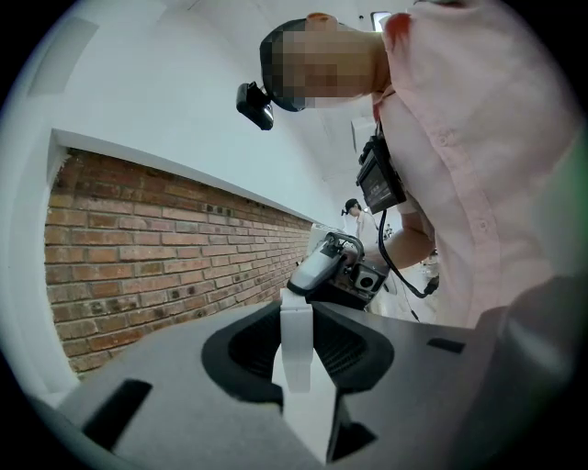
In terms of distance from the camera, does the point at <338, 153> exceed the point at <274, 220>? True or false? True
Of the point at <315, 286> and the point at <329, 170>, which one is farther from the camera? The point at <329, 170>
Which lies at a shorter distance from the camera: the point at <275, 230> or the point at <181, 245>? The point at <181, 245>
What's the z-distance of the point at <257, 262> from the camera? 0.97 metres
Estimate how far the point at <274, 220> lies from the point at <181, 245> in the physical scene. 0.84 metres
